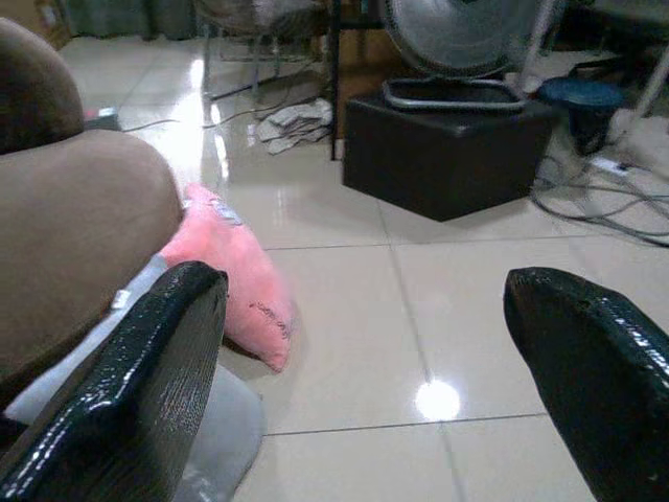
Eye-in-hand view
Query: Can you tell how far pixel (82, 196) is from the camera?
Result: 0.709 meters
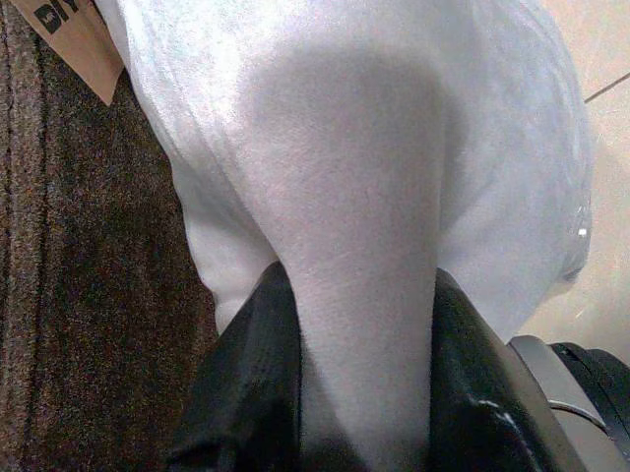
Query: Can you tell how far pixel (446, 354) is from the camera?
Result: 0.060 meters
